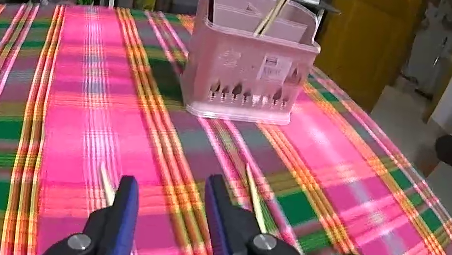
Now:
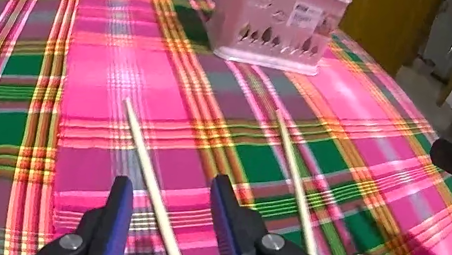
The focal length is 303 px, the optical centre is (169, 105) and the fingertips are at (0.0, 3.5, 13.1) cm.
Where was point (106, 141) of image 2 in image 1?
[83, 208]
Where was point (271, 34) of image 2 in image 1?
[241, 89]
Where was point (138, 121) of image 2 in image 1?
[112, 187]
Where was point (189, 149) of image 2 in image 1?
[161, 213]
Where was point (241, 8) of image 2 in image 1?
[211, 66]
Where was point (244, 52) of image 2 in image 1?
[216, 107]
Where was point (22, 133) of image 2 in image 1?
[6, 199]
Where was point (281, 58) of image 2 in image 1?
[252, 109]
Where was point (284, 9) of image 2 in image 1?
[253, 64]
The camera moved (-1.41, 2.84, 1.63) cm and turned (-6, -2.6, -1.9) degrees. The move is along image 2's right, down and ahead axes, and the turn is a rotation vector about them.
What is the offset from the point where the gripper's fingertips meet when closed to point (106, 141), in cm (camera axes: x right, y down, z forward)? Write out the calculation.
Same point in image 1: (83, 208)
Lens distortion: too large to triangulate
Depth ≈ 21.4 cm
Right of the camera ≈ -4.6 cm
Down from the camera ≈ 2.6 cm
Offset = (right, down, depth) - fingertips = (-4.6, 2.6, 21.4) - (0.0, 3.5, 13.1) = (-4.6, -0.9, 8.3) cm
Between the fingers? no
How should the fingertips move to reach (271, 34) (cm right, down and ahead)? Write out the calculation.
Same point in image 1: (241, 89)
Lens distortion: too large to triangulate
Depth ≈ 32.5 cm
Right of the camera ≈ 11.6 cm
Down from the camera ≈ -8.1 cm
Offset = (right, down, depth) - fingertips = (11.6, -8.1, 32.5) - (0.0, 3.5, 13.1) = (11.6, -11.6, 19.4) cm
Between the fingers? no
